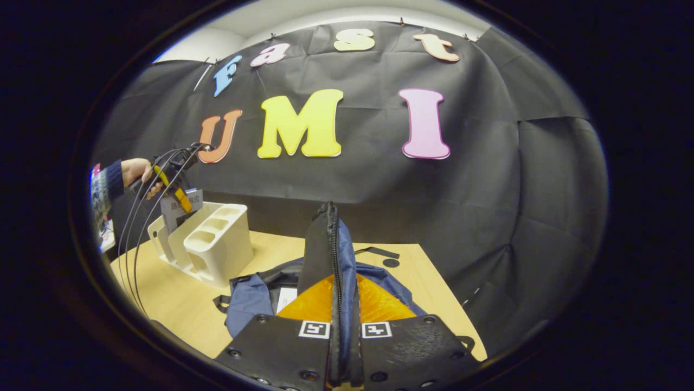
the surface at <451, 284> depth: 26.2 in
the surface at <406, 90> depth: 18.2 in
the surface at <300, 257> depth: 22.6 in
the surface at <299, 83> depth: 21.5 in
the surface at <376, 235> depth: 26.8 in
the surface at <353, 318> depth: 3.2 in
